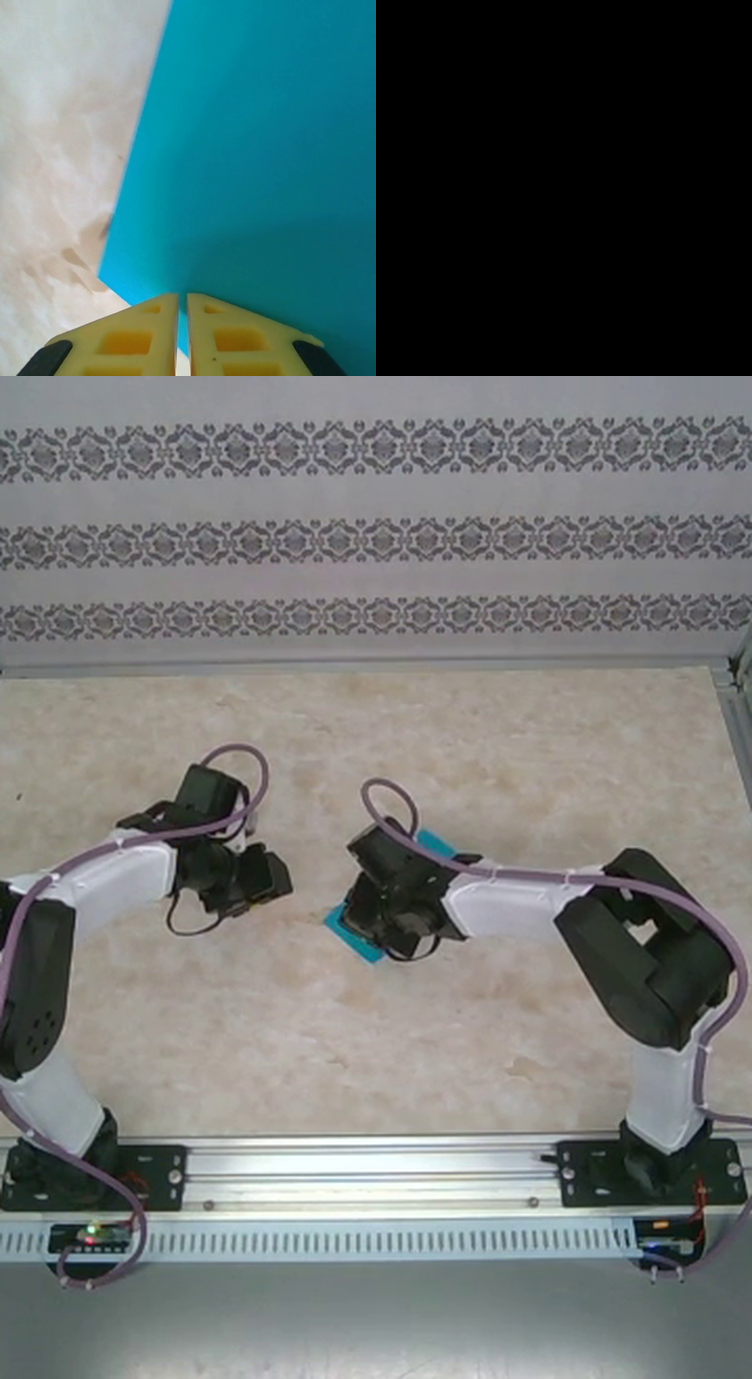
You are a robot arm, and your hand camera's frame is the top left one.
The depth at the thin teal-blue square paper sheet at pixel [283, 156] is 2.6 in.
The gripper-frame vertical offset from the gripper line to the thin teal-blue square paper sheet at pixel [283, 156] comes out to 2.0 in up.
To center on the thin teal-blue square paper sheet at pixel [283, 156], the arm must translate right.
